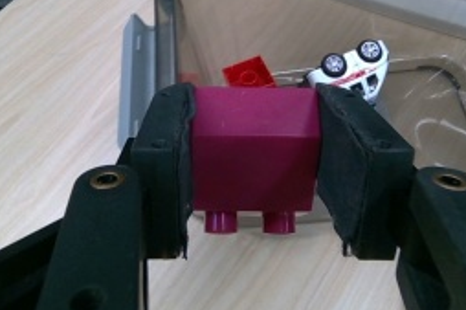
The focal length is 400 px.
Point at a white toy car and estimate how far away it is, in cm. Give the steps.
Pixel: (353, 72)
Opposite edges: (325, 57), (383, 74)
Apparent size = sqrt((383 - 325)^2 + (74 - 57)^2) = 60 px
Real size: about 4.2 cm
Distance from the camera = focal length * real size / apparent size = 400 * 4.2 / 60 = 28.0 cm
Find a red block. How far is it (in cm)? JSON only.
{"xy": [255, 123], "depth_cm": 9.4}
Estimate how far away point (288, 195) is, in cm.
9.9
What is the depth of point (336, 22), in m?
0.347
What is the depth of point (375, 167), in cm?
7.2
